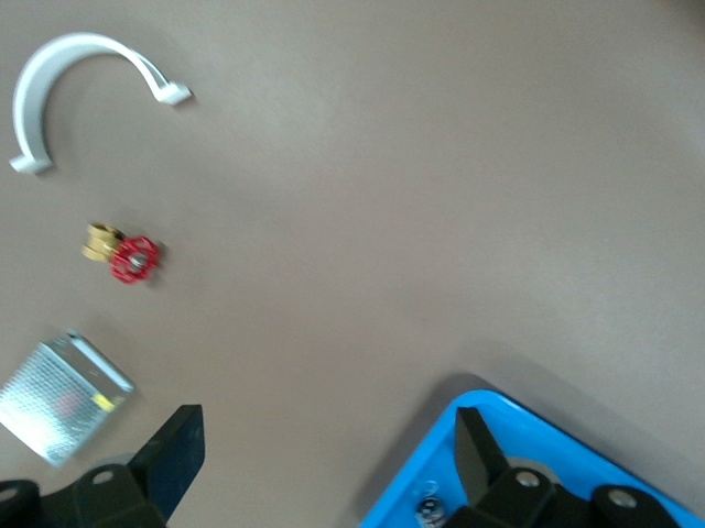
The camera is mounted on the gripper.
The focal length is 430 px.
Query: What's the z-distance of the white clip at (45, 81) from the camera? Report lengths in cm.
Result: 43.6
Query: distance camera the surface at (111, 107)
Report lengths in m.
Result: 0.440
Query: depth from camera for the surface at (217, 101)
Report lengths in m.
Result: 0.430
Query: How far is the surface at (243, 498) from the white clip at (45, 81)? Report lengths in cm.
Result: 50.4
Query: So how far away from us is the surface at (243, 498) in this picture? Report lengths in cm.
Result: 49.9
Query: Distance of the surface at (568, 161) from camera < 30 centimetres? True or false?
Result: false
